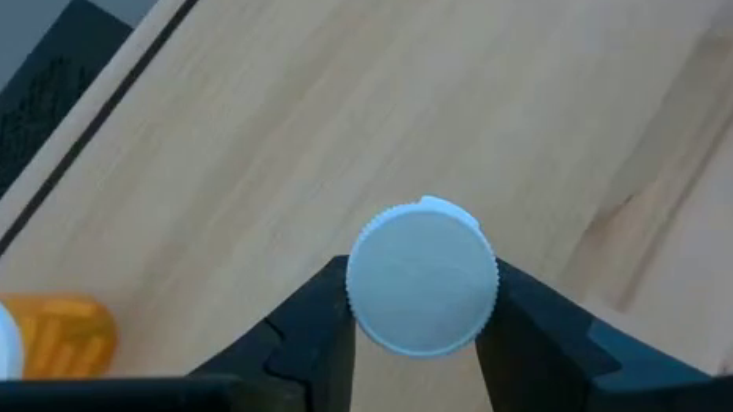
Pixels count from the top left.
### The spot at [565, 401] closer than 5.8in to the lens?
Yes

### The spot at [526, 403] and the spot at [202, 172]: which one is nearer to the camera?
Between the spot at [526, 403] and the spot at [202, 172], the lens is nearest to the spot at [526, 403].

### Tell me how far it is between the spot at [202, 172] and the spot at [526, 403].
As the crow flies, the spot at [202, 172] to the spot at [526, 403] is 6.8in.

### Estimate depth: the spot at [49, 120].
From where the picture was taken, the spot at [49, 120] is about 21.7in away.

